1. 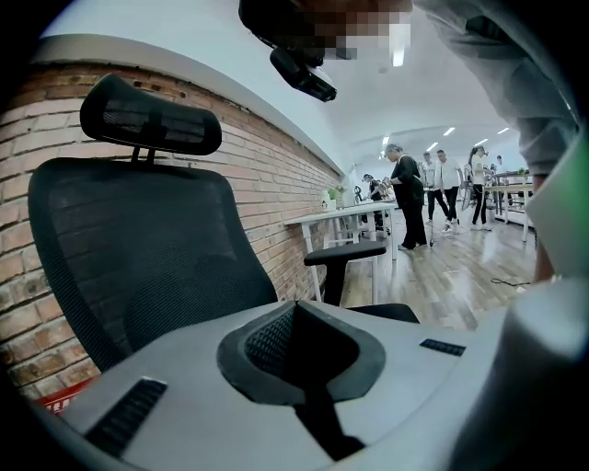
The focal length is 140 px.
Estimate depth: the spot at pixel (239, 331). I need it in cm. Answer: 6.3
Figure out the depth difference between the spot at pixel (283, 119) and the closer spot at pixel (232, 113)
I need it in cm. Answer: 30.4
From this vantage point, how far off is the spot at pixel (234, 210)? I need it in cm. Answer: 44.9
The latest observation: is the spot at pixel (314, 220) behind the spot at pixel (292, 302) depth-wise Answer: yes
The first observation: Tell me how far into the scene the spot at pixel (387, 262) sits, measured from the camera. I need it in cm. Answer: 168.0
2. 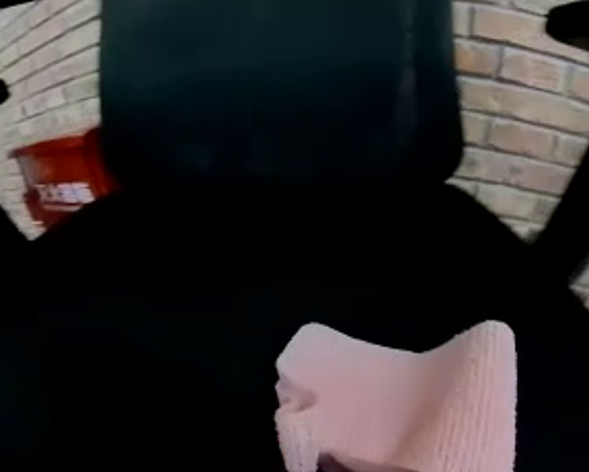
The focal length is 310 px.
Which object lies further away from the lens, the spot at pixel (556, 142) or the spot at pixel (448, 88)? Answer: spot at pixel (556, 142)
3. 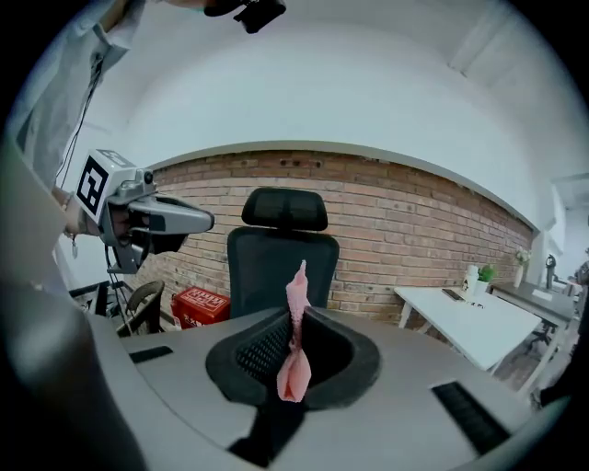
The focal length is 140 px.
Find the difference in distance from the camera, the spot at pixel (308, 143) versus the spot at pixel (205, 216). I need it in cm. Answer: 47.0
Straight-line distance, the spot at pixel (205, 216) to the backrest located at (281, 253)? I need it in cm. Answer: 53.7
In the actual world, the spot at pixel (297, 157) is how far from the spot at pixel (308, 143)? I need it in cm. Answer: 14.4
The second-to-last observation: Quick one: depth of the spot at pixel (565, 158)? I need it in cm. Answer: 46.6
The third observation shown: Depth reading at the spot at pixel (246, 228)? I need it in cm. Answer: 69.0
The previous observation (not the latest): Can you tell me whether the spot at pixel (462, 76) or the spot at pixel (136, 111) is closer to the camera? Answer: spot at pixel (136, 111)
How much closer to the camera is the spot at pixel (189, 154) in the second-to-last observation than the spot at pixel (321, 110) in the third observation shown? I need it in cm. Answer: 15.1
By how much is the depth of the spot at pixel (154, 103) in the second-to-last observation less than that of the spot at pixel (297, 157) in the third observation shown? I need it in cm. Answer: 35.8
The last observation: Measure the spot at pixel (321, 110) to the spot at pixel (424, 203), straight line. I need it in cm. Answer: 79.7
